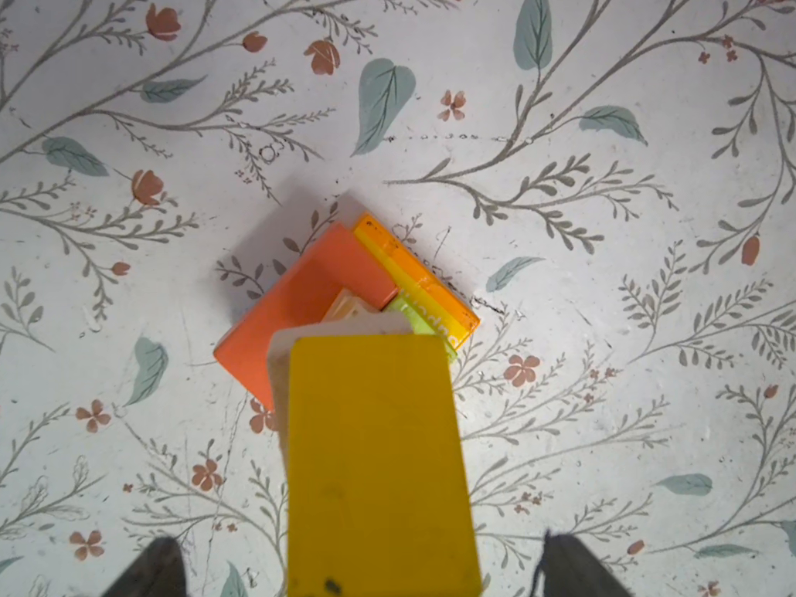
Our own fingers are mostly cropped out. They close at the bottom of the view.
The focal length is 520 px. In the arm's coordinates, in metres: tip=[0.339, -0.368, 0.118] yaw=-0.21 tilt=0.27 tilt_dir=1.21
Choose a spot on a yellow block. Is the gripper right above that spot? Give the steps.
Yellow block: pixel (377, 478)
Where the gripper would land: (351, 347)
Offset right in the image ≈ 0.002 m
Offset up in the image ≈ 0.020 m, after correcting for the viewing angle (in raw pixels, the point is below the landing spot)
Image right, in the arm's axes = (cos(yaw), sin(yaw)) = (cos(-0.21), sin(-0.21)) = (0.978, -0.208)
Image up, in the arm's axes = (-sin(yaw), cos(yaw)) = (0.208, 0.978)
Move = offset right × image right + offset up × image up = 0.002 × (0.978, -0.208) + 0.020 × (0.208, 0.978) = (0.006, 0.019) m
Goal = tip + move = (0.339, -0.368) + (0.006, 0.019) = (0.345, -0.349) m
Distance to move = √(0.006² + 0.019²) = 0.01992 m
Lined up (within 0.02 m)? 0.01992 < 0.02, so yes
